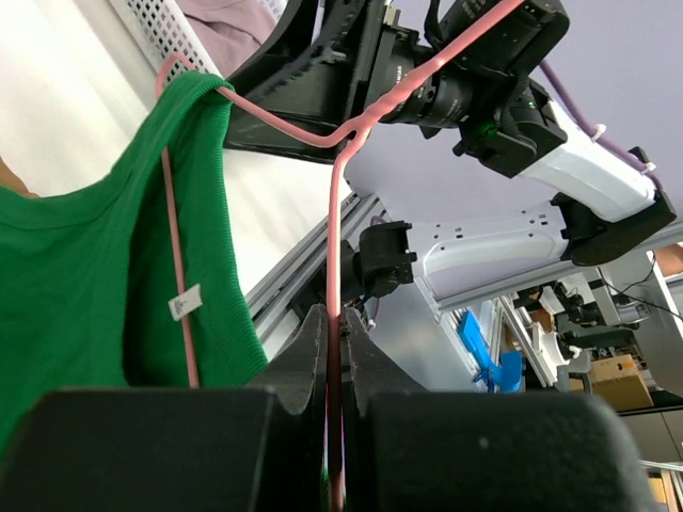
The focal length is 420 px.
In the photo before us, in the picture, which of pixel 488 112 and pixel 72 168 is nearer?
pixel 488 112

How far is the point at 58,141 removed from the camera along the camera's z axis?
0.384 m

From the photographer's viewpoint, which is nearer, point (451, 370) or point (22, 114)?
point (22, 114)

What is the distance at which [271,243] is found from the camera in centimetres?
57.5

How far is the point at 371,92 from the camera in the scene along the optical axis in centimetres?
25.3

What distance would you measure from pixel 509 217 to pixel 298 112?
367 millimetres

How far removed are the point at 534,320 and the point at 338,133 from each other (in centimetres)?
151.4

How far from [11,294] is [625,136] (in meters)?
0.816

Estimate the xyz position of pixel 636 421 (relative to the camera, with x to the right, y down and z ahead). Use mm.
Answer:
(2924, 1614, 4097)

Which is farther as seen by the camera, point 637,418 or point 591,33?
point 637,418

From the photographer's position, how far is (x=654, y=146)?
26.06 inches

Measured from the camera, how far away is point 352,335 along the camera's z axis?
0.360 ft

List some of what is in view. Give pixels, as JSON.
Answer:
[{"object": "hanger", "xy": [335, 214]}]

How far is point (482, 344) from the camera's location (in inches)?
42.26

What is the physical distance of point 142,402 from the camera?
0.110 feet

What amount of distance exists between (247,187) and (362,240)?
175mm

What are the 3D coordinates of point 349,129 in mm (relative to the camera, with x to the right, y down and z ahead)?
(4, -77, 245)

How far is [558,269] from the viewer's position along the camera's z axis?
813 millimetres
